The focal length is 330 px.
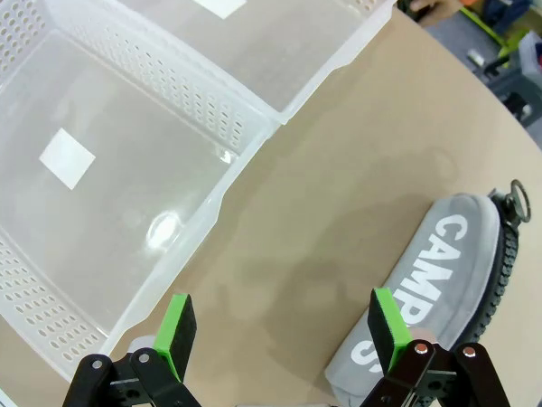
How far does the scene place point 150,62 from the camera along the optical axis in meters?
0.221

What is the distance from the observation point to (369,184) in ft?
0.923

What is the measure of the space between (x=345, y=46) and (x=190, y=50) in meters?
0.109

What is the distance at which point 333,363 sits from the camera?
0.788ft

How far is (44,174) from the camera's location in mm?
240

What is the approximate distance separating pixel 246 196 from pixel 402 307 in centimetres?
15.4

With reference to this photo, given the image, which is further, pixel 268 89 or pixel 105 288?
pixel 268 89

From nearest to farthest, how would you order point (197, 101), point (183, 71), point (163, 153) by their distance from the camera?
1. point (183, 71)
2. point (197, 101)
3. point (163, 153)

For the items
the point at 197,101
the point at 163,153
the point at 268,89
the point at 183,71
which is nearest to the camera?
the point at 183,71

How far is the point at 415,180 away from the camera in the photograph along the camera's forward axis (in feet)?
0.947

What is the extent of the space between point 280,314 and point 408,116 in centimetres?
22.3

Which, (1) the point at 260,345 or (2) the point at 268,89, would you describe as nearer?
(1) the point at 260,345

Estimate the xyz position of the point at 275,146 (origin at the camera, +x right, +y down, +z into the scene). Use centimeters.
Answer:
(0.4, -4.8, 27.5)

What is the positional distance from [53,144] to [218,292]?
0.196 meters

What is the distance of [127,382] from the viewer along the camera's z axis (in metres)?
0.086

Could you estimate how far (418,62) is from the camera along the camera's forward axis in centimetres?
31.3

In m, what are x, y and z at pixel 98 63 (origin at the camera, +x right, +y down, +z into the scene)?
(-0.163, -0.132, 0.261)

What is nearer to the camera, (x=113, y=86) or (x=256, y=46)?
(x=113, y=86)

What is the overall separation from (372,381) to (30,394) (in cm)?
30.3

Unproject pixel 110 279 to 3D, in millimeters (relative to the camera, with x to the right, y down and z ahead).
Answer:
(-129, 60, 237)

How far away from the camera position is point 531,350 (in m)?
0.283

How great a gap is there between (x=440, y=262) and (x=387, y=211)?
6.7 centimetres

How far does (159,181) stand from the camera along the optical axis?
25.4 centimetres
